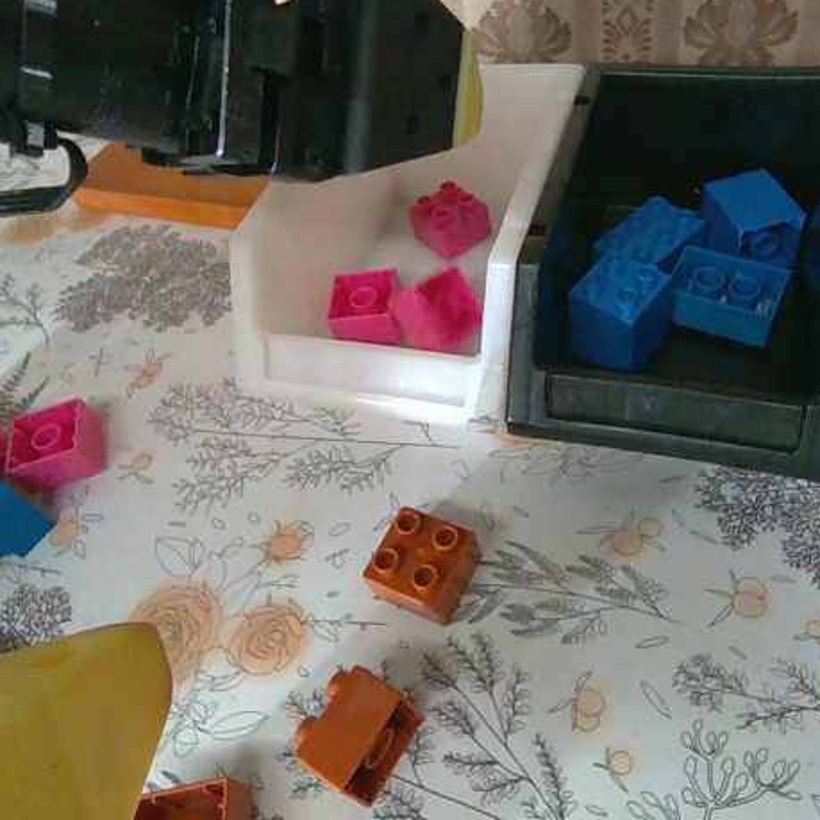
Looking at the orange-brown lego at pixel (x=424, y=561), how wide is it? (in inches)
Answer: 1.4 in
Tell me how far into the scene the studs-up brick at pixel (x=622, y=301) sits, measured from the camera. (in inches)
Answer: 10.9 in
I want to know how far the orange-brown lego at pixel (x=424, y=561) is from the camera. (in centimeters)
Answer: 25.0 cm
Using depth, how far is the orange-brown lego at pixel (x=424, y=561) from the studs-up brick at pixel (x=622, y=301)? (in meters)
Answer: 0.126 m
